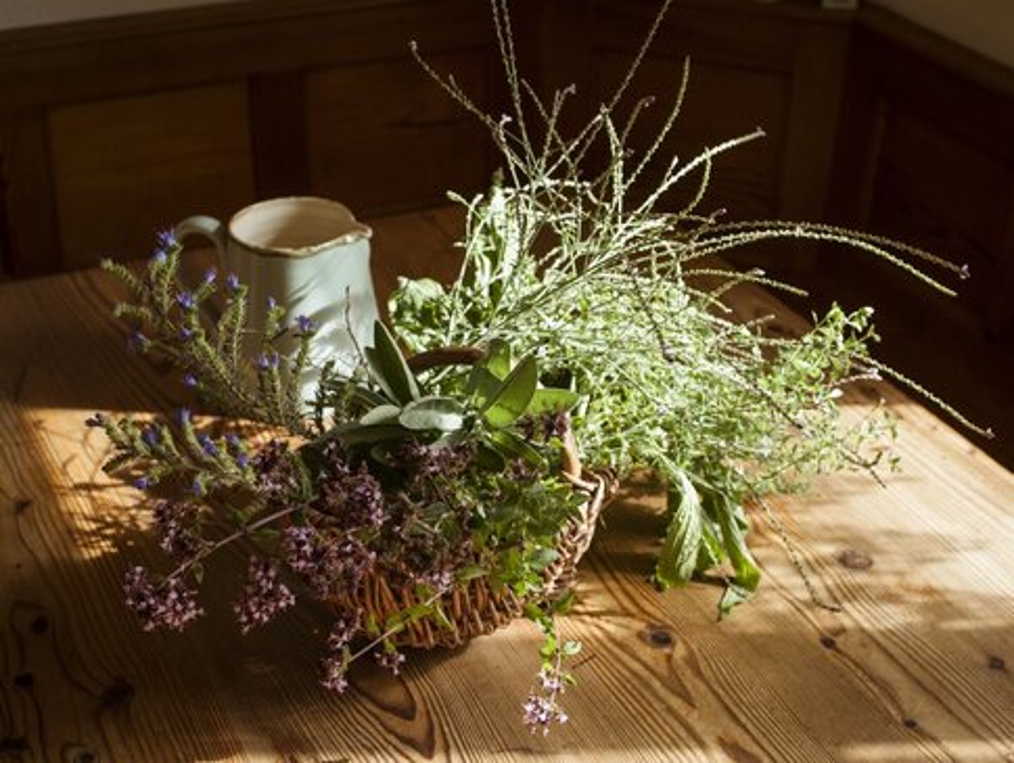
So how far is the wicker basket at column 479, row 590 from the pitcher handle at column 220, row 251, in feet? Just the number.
1.6
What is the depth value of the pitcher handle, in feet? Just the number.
7.1
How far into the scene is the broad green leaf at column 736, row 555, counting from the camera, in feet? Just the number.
6.5
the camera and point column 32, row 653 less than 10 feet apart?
yep
